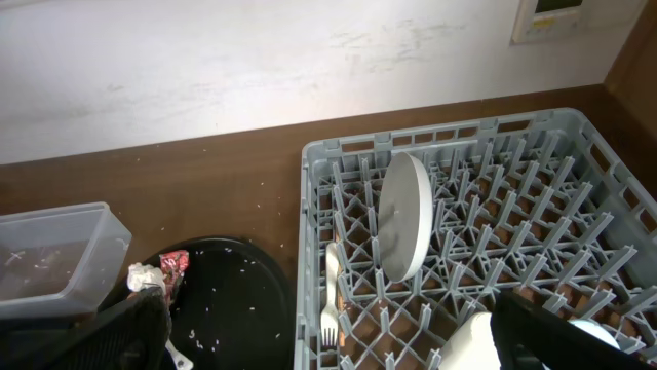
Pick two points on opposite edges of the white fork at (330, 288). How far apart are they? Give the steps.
Real size ~ 15.6 cm
Endpoints: (328, 345), (332, 243)
Size in the image = sqrt((332 - 328)**2 + (345 - 243)**2) = 102 px
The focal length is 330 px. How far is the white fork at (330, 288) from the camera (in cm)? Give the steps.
Distance from the camera = focal length * real size / size in the image = 330 * 15.6 / 102 = 50.5 cm
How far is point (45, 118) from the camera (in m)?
0.82
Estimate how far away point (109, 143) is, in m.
0.88
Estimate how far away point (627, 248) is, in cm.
43.5
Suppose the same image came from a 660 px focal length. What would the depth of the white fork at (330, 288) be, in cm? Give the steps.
Distance from the camera = focal length * real size / size in the image = 660 * 15.6 / 102 = 100.9 cm
